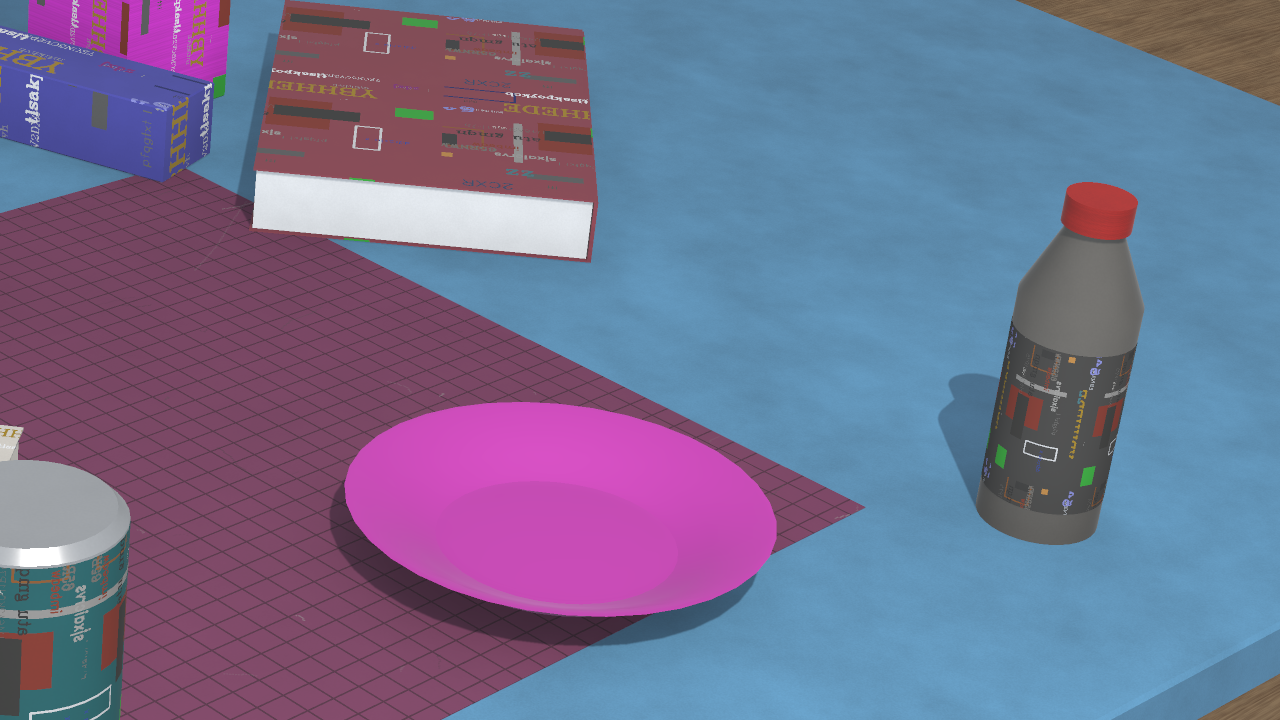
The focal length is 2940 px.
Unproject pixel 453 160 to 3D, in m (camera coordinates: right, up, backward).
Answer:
(-0.094, 0.100, -1.477)

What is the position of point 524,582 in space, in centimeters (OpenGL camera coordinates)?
(-4.6, -8.9, -116.9)

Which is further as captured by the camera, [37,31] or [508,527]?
[37,31]

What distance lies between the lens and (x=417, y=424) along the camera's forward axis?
1242 millimetres

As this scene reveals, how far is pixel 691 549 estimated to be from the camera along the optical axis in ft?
3.954

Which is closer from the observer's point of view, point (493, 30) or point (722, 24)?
point (493, 30)

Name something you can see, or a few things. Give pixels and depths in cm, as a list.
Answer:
- book (428, 133): 150.5 cm

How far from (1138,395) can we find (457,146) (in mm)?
365

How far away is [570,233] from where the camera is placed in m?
1.462

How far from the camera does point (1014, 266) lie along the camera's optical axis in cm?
153.0

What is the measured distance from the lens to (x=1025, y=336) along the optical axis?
1.232 metres

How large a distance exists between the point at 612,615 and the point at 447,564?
0.085 meters

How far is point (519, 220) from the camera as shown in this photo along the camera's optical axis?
145.7cm

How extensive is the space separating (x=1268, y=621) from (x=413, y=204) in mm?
475

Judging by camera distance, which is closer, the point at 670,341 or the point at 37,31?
the point at 670,341

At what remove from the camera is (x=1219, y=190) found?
1.665 meters

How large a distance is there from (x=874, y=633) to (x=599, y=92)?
1.916 feet

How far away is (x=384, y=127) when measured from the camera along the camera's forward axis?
59.25 inches
